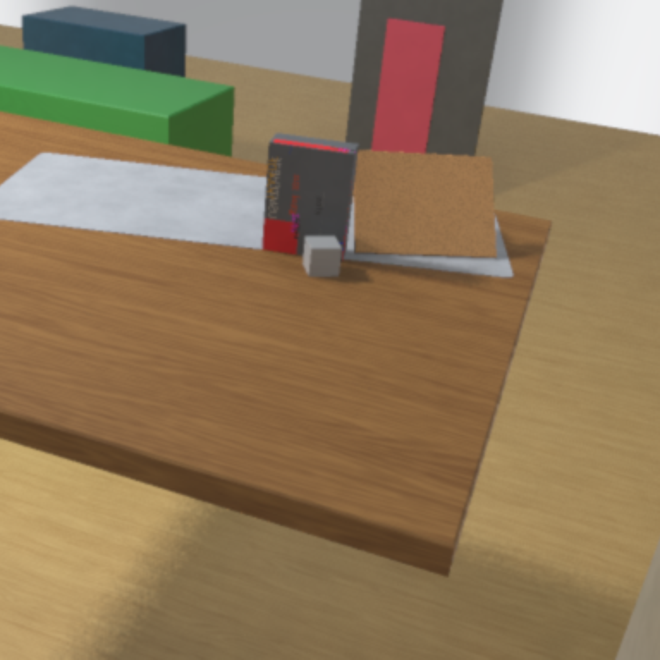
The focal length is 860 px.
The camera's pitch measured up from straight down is 62°.
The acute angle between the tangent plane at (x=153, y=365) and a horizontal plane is 0°.
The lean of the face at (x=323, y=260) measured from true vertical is 0°.
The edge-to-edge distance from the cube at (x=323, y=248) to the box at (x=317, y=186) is 0.007 m.
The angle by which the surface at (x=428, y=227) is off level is 50°.
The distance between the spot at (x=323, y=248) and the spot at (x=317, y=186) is 0.070 m.
